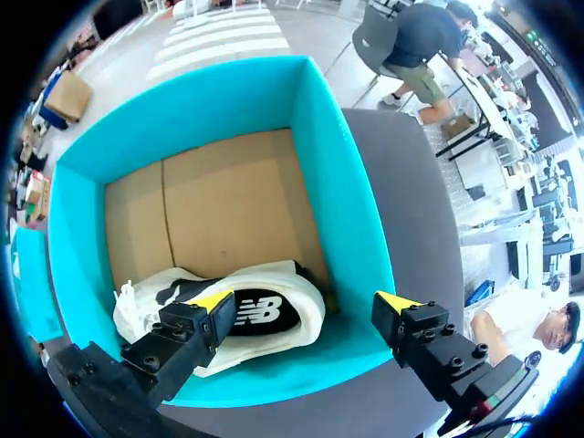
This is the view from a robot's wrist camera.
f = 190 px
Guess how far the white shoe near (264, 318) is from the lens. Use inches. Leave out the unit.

7.5

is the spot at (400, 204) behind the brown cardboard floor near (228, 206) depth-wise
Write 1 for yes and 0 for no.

1

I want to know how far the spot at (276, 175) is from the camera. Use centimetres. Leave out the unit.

25.8

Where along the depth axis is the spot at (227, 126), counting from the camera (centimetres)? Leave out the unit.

22.2

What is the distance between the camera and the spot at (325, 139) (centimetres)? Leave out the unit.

17.0

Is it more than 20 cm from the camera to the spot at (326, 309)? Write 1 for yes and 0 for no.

1

